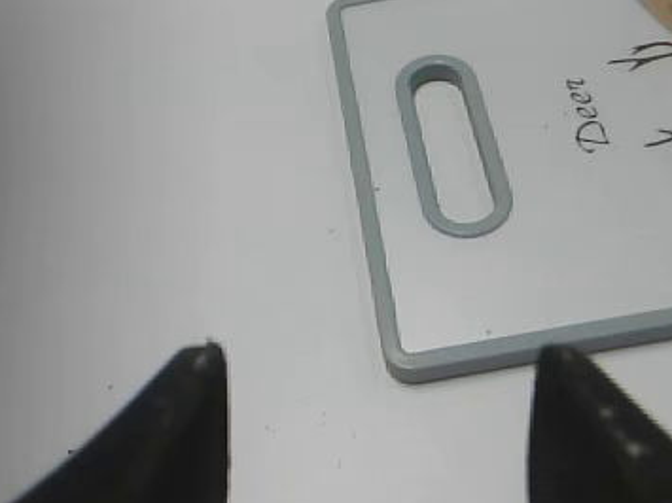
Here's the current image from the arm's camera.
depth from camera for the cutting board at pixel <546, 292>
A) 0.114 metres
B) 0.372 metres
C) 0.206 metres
B)
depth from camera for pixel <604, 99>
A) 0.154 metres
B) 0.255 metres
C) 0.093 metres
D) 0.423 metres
D)
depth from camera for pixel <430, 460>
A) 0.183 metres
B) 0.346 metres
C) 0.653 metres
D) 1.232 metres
B)
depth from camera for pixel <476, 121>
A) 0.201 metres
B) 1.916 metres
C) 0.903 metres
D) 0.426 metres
D)
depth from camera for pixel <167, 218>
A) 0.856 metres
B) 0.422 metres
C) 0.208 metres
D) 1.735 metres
B)
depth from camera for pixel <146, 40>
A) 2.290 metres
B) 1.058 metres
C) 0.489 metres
C)
